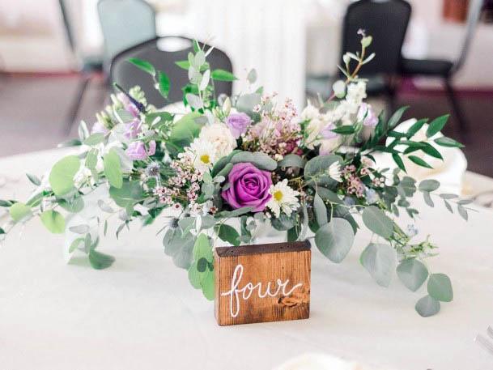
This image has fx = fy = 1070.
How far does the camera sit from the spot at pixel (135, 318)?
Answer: 162.8 centimetres or so.
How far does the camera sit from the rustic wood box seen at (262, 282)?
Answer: 160.2 centimetres or so.
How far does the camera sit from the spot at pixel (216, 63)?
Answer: 266.7 centimetres or so.
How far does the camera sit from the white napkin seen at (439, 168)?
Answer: 204.3 centimetres or so.
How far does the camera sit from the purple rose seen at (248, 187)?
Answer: 160.7 centimetres or so.
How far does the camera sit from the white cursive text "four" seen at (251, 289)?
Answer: 159.8 centimetres or so.
